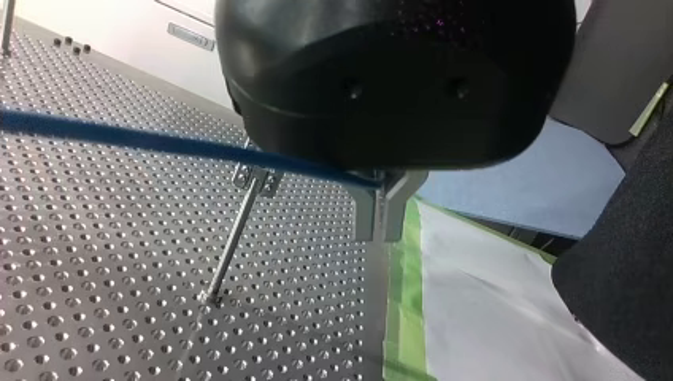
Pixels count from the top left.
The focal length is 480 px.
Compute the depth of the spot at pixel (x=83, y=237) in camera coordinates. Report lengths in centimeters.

I'd estimate 39.0 cm.

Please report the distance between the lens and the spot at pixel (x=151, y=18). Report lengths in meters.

The spot at pixel (x=151, y=18) sits about 1.178 m away.

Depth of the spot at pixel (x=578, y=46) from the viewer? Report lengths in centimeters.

129.8 cm, roughly.

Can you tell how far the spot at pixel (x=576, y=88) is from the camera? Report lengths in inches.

Roughly 50.0 in from the viewpoint.

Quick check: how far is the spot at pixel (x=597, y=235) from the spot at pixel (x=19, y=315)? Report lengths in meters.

Close to 0.779 m.

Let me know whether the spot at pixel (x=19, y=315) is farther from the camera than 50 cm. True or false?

false

